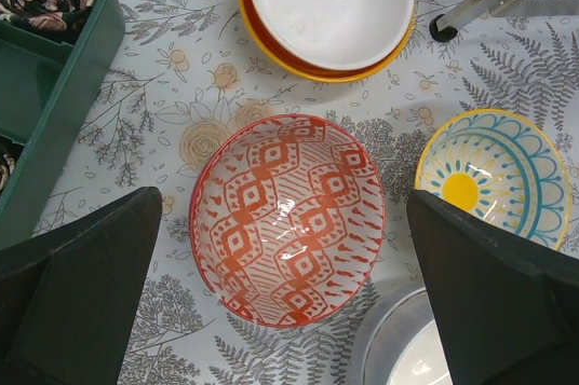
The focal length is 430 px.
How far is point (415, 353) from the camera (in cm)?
22.5
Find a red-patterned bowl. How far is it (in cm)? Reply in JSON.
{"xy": [287, 221], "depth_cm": 28.0}
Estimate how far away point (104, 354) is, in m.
0.106
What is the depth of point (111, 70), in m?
0.309
